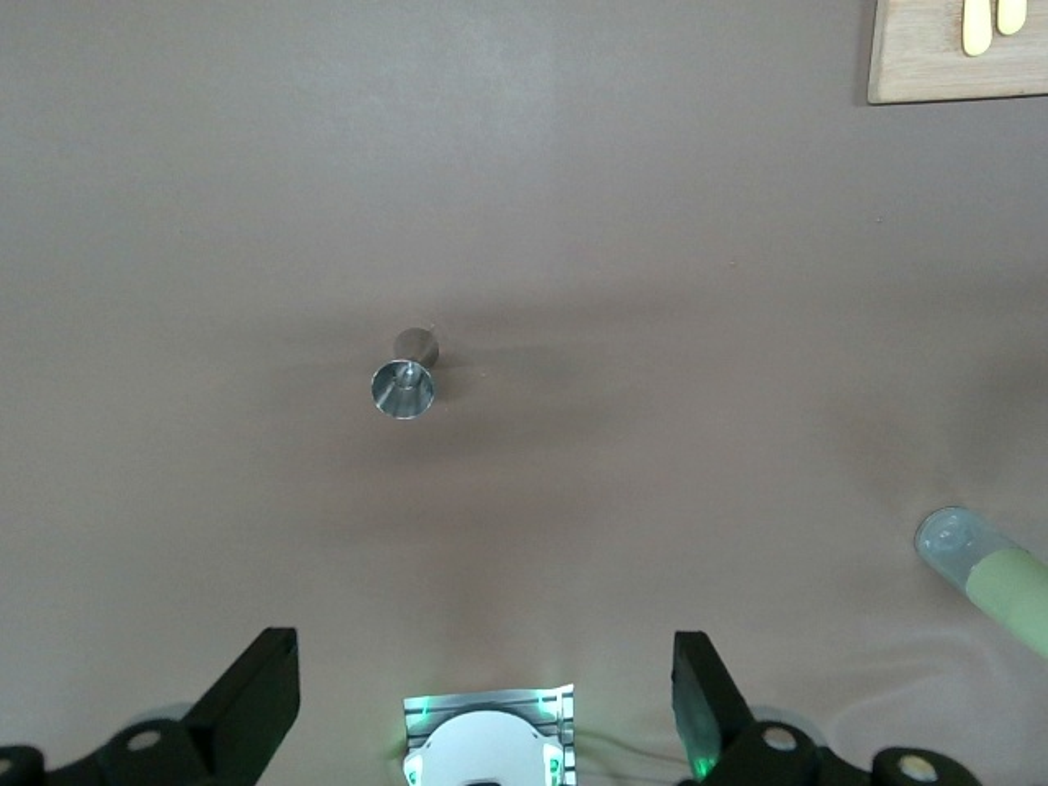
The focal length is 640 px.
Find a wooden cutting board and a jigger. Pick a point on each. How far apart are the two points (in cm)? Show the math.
Wooden cutting board: at (922, 64), depth ~ 51.9 cm
Jigger: at (402, 385), depth ~ 48.8 cm
Gap in the image plane ~ 49.9 cm
Depth gap = 51.9 - 48.8 = 3.1 cm
Straight-line distance = sqrt(gap in the image plane**2 + depth gap**2) = sqrt(49.9**2 + 3.1**2) = 50.0 cm
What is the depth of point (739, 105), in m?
0.535
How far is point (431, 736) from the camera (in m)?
0.734
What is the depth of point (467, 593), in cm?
68.3
